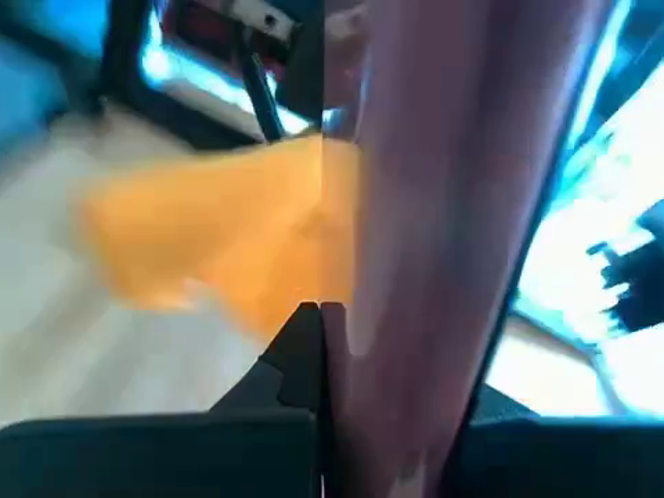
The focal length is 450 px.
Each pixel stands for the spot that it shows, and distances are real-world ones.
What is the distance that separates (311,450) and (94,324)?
0.302 metres

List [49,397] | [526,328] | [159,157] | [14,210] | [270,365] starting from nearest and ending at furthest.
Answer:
[270,365]
[49,397]
[14,210]
[159,157]
[526,328]

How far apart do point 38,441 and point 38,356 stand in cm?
27.4

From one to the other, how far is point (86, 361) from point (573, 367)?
2.014 ft

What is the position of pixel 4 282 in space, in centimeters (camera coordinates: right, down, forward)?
(-21.2, 2.2, 27.5)

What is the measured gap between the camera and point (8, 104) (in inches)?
15.20

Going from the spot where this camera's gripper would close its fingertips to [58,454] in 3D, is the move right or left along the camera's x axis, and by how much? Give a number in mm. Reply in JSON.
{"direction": "left", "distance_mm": 27}

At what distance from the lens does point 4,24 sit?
0.435m

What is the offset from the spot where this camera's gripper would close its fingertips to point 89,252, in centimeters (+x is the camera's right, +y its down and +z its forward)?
(-19.0, -1.6, 21.9)

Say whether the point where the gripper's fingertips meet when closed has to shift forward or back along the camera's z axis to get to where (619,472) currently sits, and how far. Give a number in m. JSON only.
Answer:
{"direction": "back", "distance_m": 0.072}

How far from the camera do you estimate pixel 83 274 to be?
313 mm

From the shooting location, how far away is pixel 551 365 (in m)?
0.600

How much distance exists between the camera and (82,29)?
46.4cm

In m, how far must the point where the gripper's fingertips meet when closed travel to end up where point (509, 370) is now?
0.488

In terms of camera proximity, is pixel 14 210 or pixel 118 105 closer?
pixel 14 210

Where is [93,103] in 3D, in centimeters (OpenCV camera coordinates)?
(-25.3, -15.5, 45.7)

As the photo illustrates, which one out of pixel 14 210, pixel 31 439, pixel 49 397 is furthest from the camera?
pixel 14 210

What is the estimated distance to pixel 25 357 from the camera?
25.1 cm

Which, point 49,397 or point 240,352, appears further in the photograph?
point 240,352

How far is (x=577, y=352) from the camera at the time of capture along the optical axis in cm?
67.3

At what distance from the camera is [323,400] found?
0.065m

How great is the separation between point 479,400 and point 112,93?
514 mm

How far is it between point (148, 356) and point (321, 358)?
25.8 centimetres

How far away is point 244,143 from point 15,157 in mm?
250

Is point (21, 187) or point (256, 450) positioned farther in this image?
point (21, 187)

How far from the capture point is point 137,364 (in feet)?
0.946

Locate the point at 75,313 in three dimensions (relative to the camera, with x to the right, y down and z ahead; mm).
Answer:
(-172, 43, 288)
